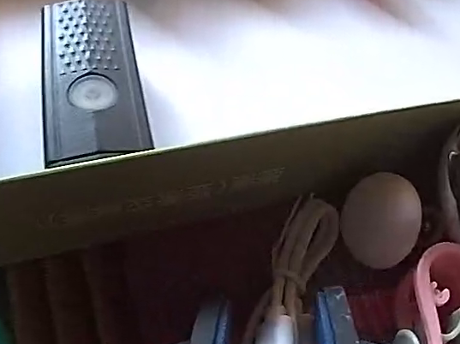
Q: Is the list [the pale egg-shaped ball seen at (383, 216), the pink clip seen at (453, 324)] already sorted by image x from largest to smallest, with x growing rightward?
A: no
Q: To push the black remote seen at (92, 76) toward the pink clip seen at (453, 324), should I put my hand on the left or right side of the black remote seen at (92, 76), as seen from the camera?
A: left
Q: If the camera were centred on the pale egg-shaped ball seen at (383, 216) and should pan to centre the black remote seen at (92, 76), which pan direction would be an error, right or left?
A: right
